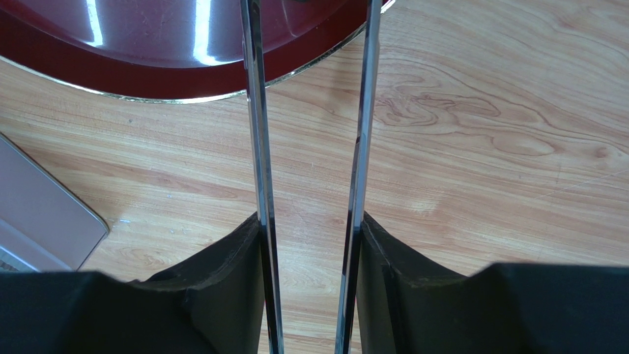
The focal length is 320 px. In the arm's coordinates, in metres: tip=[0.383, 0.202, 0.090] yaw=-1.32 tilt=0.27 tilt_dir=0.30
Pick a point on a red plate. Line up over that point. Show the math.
Red plate: at (131, 49)
Going straight down, the gripper lands at: (311, 139)
Error right in the image: about -0.098 m
Error up in the image: about 0.058 m
Image right, in the arm's axes = (cos(yaw), sin(yaw)) = (cos(-1.32), sin(-1.32)) = (0.248, -0.969)
Image up, in the arm's axes = (-sin(yaw), cos(yaw)) = (0.969, 0.248)
Move = error right * image right + error up * image up = -0.098 * (0.248, -0.969) + 0.058 * (0.969, 0.248) = (0.032, 0.109) m
Goal = tip + move = (0.383, 0.202) + (0.032, 0.109) = (0.415, 0.311) m
Distance to move = sqrt(0.032^2 + 0.109^2) = 0.114 m
Lined up before moving (within 0.02 m)? 0.114 >= 0.02, so no
